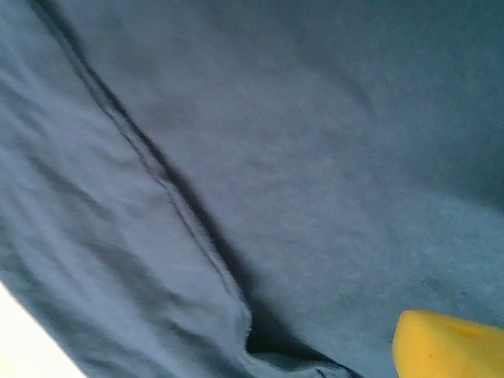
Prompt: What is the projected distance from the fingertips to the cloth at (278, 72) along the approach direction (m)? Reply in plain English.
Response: 0.05 m more.

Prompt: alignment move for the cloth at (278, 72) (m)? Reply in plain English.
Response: 0.02 m right and 0.05 m up should do it.

